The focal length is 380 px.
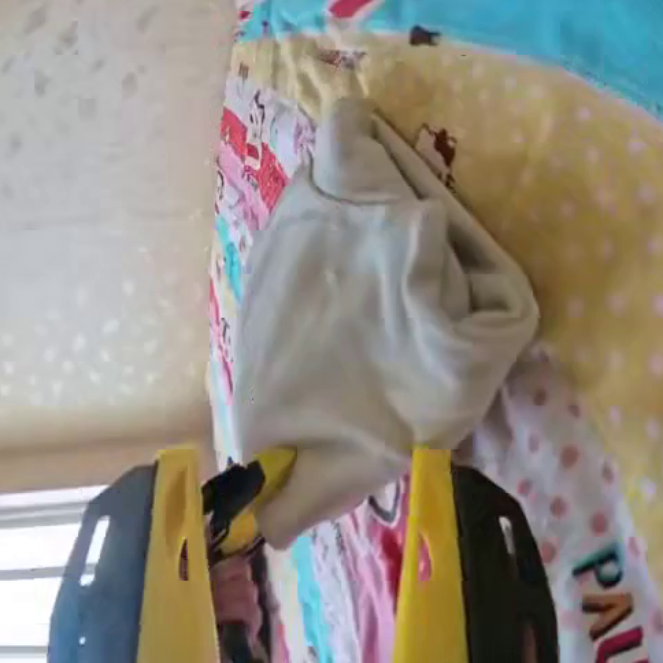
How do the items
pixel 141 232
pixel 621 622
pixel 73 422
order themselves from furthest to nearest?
1. pixel 73 422
2. pixel 141 232
3. pixel 621 622

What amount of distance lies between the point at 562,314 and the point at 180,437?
2253 millimetres

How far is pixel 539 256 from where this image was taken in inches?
6.56

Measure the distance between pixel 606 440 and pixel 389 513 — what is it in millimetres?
192

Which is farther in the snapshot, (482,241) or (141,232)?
(141,232)

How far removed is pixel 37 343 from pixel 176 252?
793 mm

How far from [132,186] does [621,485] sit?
1.526m

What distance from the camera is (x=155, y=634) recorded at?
0.048 meters

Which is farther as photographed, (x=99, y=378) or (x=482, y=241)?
(x=99, y=378)

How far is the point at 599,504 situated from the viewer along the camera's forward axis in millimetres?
119

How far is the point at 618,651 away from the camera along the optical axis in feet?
0.277

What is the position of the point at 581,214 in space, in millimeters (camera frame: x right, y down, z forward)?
(102, -56, 144)

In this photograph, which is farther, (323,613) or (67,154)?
(67,154)

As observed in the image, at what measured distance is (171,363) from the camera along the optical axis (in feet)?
5.935

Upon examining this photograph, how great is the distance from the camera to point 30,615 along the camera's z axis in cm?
124.0

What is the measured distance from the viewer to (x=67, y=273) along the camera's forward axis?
1.365 metres

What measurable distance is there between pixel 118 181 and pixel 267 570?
4.419ft

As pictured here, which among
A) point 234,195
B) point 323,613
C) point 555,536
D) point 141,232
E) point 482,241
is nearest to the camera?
point 555,536

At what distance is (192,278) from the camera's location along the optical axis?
1572 mm

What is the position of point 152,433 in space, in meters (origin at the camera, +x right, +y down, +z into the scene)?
(-1.063, 0.553, 2.056)

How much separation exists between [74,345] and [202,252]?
751 millimetres

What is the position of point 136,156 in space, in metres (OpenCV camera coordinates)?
(-0.637, -0.648, 1.209)

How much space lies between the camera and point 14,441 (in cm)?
174.3
